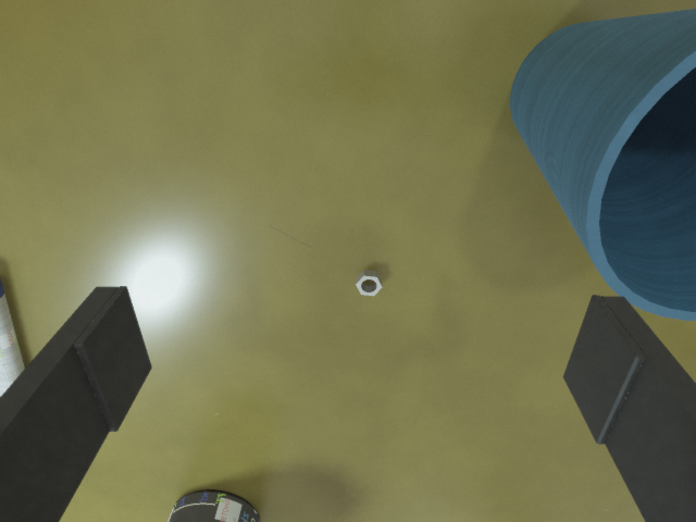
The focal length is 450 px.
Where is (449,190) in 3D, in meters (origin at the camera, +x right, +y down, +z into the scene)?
(0.051, -0.035, 0.229)

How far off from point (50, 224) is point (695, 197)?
0.297 m

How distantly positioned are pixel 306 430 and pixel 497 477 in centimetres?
15.3

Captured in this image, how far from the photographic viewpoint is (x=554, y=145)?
0.137 m

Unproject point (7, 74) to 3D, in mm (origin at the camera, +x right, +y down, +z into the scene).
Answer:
(-156, -86, 208)

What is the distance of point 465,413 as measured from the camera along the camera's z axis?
0.313 meters

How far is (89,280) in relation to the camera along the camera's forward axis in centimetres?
26.6

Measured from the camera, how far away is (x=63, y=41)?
0.200 meters

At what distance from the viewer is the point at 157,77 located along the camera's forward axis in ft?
0.677

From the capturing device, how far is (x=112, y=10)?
193mm

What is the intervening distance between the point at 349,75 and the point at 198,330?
0.176 meters

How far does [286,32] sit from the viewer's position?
19.5 cm

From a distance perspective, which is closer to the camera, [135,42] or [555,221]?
[135,42]

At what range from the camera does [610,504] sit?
360mm

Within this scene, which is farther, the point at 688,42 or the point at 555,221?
the point at 555,221

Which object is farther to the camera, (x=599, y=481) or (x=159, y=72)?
(x=599, y=481)

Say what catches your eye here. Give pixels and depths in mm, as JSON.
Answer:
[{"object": "marker", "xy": [8, 347], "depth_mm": 280}, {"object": "cup", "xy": [586, 132], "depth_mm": 115}, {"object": "nut", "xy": [365, 288], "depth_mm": 258}]

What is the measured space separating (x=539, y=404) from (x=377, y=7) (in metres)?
0.261
